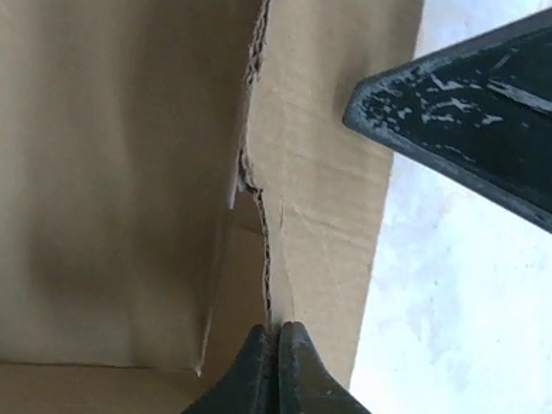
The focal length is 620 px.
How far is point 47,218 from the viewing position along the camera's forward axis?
0.187 meters

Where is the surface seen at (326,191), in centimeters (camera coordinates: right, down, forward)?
(1.4, -0.4, 17.3)

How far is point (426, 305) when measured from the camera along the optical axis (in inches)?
11.92

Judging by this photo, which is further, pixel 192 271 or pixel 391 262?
pixel 391 262

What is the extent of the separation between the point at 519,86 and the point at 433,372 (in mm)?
202

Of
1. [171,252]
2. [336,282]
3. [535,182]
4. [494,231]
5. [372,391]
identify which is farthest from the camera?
[494,231]

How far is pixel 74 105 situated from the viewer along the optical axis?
191 mm

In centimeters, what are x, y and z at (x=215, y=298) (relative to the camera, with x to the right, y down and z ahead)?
(-2.2, 3.3, 21.8)

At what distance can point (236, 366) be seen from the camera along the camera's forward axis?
113 millimetres

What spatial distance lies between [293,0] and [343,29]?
18 mm

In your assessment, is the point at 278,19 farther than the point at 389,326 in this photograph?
No

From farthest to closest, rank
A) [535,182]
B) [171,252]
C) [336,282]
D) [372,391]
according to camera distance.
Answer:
1. [372,391]
2. [171,252]
3. [336,282]
4. [535,182]

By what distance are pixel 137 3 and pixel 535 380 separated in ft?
1.053

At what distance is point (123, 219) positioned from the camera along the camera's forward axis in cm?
20.1

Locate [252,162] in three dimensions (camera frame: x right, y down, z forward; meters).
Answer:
(-0.006, -0.011, 0.156)

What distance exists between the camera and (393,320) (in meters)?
0.288

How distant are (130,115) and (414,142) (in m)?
0.095

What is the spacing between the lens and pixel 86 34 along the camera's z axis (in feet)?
0.631

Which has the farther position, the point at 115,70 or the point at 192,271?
the point at 192,271

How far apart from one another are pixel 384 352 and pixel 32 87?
19.0cm

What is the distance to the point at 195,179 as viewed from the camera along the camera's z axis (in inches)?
8.58

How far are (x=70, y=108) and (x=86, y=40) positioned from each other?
22 millimetres

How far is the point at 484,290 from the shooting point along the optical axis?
333 mm
